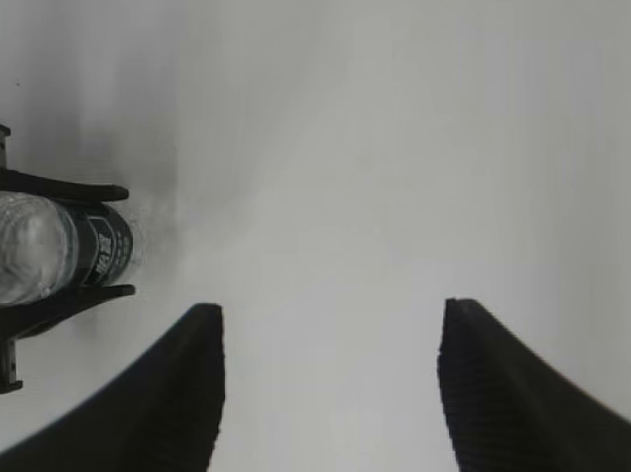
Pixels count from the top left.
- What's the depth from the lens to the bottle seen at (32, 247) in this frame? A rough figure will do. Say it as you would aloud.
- ten inches
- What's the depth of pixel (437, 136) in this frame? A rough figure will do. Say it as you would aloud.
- fifteen inches
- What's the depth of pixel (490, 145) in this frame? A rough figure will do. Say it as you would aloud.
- fifteen inches
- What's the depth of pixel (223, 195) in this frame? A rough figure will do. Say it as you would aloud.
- sixteen inches
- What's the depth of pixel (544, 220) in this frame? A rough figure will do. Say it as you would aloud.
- fifteen inches
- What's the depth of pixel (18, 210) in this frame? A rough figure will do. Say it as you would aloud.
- ten inches
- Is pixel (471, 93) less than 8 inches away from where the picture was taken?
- no
